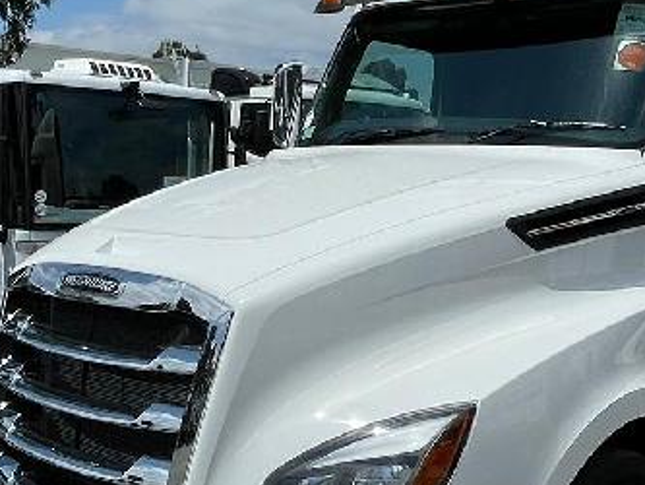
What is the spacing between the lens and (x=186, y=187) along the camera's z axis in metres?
4.23

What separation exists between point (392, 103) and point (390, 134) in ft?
0.61

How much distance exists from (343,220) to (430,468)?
83cm

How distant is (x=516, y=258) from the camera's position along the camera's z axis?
3396 mm

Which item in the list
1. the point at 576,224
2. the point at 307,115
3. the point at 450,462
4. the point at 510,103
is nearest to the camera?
the point at 450,462

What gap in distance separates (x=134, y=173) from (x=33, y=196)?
2.81 ft

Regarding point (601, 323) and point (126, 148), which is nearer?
point (601, 323)

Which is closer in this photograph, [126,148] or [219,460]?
[219,460]

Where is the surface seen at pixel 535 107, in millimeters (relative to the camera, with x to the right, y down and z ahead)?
(735, -467, 4038)

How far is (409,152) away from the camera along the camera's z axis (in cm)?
414

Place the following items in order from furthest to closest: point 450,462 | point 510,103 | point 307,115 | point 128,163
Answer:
point 128,163 > point 307,115 > point 510,103 > point 450,462

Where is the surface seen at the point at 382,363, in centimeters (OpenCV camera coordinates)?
(16, 32, 313)

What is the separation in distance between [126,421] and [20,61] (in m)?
25.3

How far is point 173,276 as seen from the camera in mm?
3200

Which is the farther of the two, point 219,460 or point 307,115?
point 307,115

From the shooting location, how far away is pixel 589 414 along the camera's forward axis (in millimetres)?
3178

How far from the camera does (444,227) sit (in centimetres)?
331

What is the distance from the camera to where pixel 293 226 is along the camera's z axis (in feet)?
11.1

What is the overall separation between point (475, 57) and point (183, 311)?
174 centimetres

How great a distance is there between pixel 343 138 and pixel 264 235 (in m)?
1.35

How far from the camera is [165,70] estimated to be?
51.7 feet

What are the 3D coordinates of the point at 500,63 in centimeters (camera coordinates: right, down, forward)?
(64, -65, 423)

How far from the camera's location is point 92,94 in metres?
9.60
